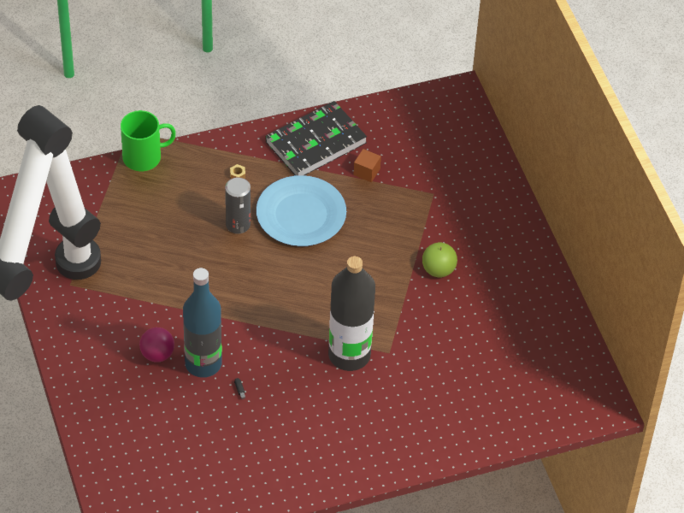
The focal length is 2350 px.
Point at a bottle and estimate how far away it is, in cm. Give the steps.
Position in the image: (202, 328)
Edge pixels: (183, 323), (221, 322)
Apparent size = sqrt((221 - 183)**2 + (323 - 322)**2) = 38 px
Physical size ~ 7.5 cm
Depth = focal length * physical size / apparent size = 2350 * 7.5 / 38 = 463.8 cm
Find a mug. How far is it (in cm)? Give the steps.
Position in the image: (143, 140)
Edge pixels: (126, 166), (155, 116)
Apparent size = sqrt((155 - 126)**2 + (166 - 116)**2) = 58 px
Physical size ~ 12.7 cm
Depth = focal length * physical size / apparent size = 2350 * 12.7 / 58 = 514.6 cm
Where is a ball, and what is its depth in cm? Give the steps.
Position in the image: (156, 344)
Edge pixels: (144, 356), (169, 332)
Apparent size = sqrt((169 - 144)**2 + (356 - 332)**2) = 35 px
Physical size ~ 7.0 cm
Depth = focal length * physical size / apparent size = 2350 * 7.0 / 35 = 470.0 cm
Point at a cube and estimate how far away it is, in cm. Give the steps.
Position in the image: (367, 165)
Edge pixels: (361, 178), (372, 152)
Apparent size = sqrt((372 - 361)**2 + (178 - 152)**2) = 28 px
Physical size ~ 6.2 cm
Depth = focal length * physical size / apparent size = 2350 * 6.2 / 28 = 520.4 cm
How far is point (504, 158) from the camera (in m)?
5.197
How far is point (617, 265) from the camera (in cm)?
471.0
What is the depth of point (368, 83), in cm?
628.2
